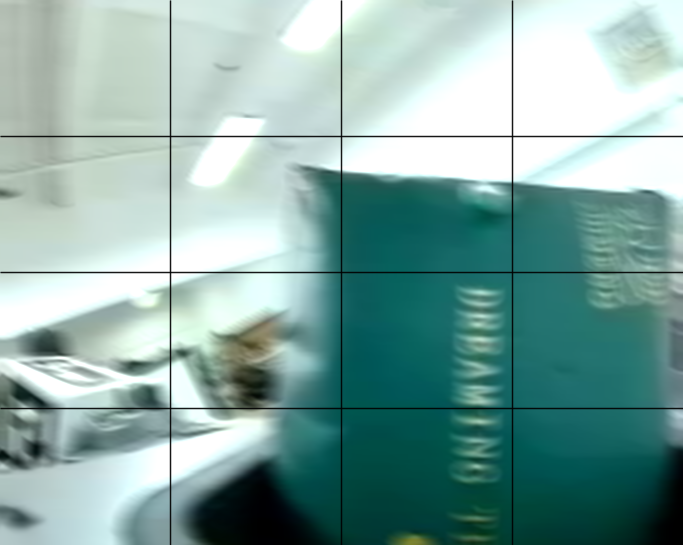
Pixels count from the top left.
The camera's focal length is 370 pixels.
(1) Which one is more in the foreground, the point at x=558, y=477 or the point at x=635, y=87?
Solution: Between the point at x=558, y=477 and the point at x=635, y=87, the one closer to the camera is the point at x=558, y=477.
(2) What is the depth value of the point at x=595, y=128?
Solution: The distance between the lens and the point at x=595, y=128 is 7.3 feet.
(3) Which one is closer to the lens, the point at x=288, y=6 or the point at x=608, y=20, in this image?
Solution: Of the point at x=288, y=6 and the point at x=608, y=20, the one in front from the camera's view is the point at x=608, y=20.
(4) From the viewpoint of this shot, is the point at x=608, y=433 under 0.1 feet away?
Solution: No.
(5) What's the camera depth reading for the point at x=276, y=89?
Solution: Measured from the camera, the point at x=276, y=89 is 11.7 feet away.
